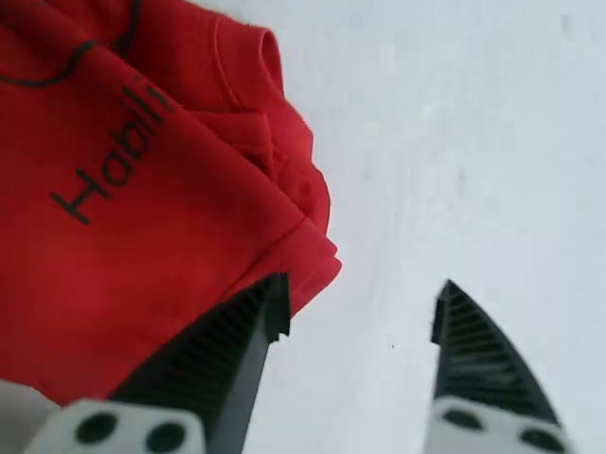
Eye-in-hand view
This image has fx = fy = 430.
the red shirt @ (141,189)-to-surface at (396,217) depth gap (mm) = 33
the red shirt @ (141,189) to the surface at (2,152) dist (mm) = 52
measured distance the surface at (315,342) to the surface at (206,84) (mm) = 125
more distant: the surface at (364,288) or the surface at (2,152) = surface at (364,288)
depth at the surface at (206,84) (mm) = 167
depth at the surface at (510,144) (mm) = 202
